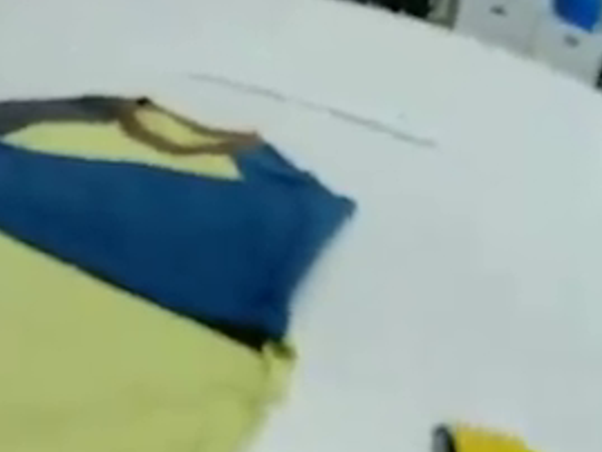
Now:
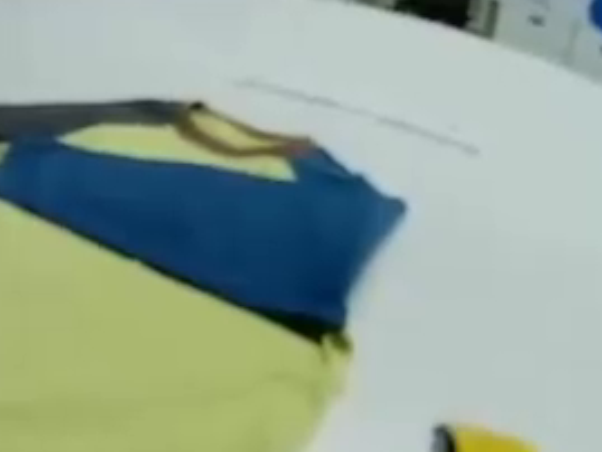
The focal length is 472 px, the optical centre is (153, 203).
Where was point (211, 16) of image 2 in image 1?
[165, 8]
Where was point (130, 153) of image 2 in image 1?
[73, 152]
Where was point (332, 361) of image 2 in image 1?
[273, 369]
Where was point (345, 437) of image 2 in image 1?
[287, 446]
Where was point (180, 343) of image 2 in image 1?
[118, 351]
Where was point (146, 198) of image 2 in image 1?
[88, 200]
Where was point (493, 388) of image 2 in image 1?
[442, 393]
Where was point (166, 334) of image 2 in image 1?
[105, 342]
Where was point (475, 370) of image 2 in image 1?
[424, 375]
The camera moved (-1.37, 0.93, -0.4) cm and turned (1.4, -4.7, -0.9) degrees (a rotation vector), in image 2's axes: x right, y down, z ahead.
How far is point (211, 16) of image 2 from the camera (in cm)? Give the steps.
Match in image 1: (165, 8)
Lens distortion: too large to triangulate
Estimated depth ≈ 80.2 cm
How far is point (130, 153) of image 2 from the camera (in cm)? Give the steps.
Match in image 1: (73, 152)
Lens distortion: small
With the camera's turn undone = (73, 152) rotated by (-1.4, 4.7, 0.9) degrees = (113, 163)
Parallax in x = 113 - 130 = -17 px
Pixels from centre = 113 - 153 = -40 px
Depth = (focal length · move right - pixels from centre · move ahead) / parallax = (472 · (-1.37) - (-40) · (-0.4)) / (-17) = (-646.64 - 16) / (-17) = -662.64 / (-17) = 39.0 cm
